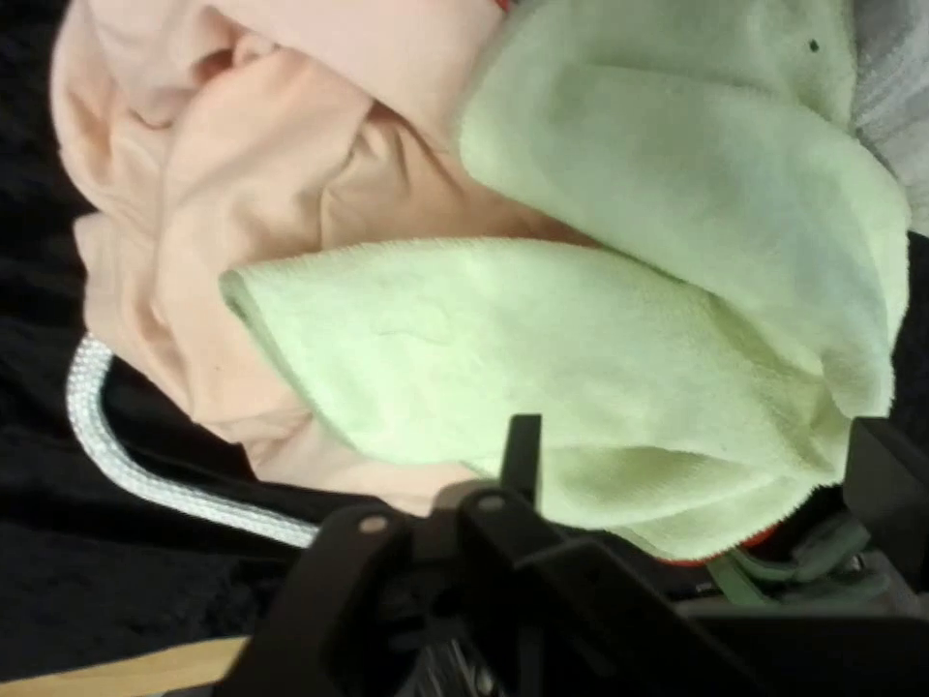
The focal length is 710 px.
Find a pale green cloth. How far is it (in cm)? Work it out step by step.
Position in the image: (691, 347)
Opposite edges: (442, 460), (853, 84)
Span in pixels = sqrt((853 - 442)**2 + (460 - 84)**2) = 557 px
Actual span ~ 19.5 cm
Distance = focal length * actual span / span in pixels = 710 * 19.5 / 557 = 24.9 cm
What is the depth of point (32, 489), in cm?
36.3
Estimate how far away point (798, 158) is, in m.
0.240
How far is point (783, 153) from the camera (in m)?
0.238
